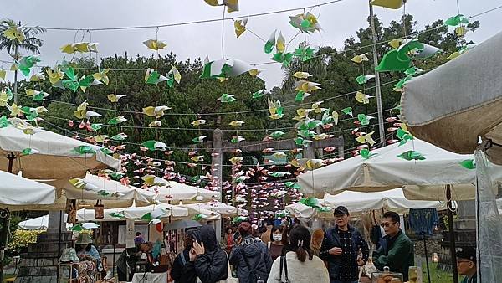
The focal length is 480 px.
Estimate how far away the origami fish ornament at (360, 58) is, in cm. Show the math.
Edge pixels: (351, 60), (367, 57)
True size ≈ 20.8 cm
Size in the image = √((367 - 351)² + (60 - 57)²) = 16 px
Distance from the camera = focal length · true size / size in the image = 480 · 20.8 / 16 = 624.0 cm
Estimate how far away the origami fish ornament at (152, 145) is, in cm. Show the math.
Edge pixels: (141, 145), (166, 145)
True size ≈ 33.2 cm
Size in the image = 166 - 141 = 25 px
Distance from the camera = focal length · true size / size in the image = 480 · 33.2 / 25 = 637.4 cm
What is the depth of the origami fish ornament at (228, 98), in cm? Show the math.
Edge pixels: (217, 99), (237, 99)
True size ≈ 28.2 cm
Size in the image = 237 - 217 = 20 px
Distance from the camera = focal length · true size / size in the image = 480 · 28.2 / 20 = 676.8 cm
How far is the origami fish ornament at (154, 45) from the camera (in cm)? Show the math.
Edge pixels: (142, 42), (165, 46)
True size ≈ 25.2 cm
Size in the image = √((165 - 142)² + (46 - 42)²) = 23 px
Distance from the camera = focal length · true size / size in the image = 480 · 25.2 / 23 = 525.9 cm
